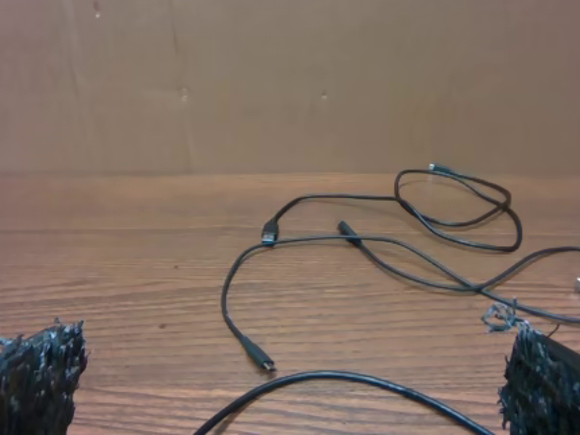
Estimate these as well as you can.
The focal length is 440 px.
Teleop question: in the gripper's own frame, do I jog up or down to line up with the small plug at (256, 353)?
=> down
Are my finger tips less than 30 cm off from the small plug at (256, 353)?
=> yes
